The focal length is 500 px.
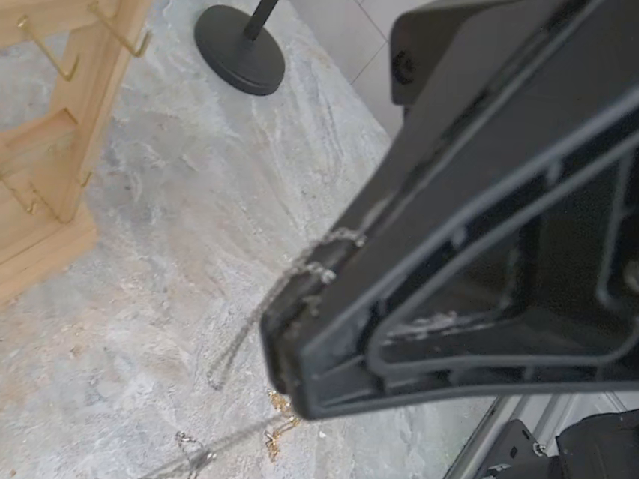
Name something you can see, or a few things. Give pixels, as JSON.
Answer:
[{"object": "necklace", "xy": [242, 334]}]

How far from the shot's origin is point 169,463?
1.030ft

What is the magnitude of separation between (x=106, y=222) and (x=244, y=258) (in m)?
0.130

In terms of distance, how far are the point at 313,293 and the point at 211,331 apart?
32.2 cm

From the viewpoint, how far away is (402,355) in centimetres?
9.5

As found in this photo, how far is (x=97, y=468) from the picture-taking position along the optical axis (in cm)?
28.1

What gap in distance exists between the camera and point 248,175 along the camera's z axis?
521 millimetres

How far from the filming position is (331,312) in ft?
0.281

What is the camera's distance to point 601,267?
0.348 feet

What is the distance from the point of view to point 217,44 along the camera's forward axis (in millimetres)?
583

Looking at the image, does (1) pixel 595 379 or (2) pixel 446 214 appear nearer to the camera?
(2) pixel 446 214

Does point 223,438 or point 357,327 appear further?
point 223,438

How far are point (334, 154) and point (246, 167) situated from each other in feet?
0.470

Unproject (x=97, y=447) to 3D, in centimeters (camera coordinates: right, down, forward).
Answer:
(-14.1, 12.4, 28.7)

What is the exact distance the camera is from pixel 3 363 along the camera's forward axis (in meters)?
0.276

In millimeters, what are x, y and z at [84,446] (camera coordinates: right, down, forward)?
(-148, 122, 283)

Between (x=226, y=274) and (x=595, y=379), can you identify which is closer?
(x=595, y=379)

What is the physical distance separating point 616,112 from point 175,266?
352mm
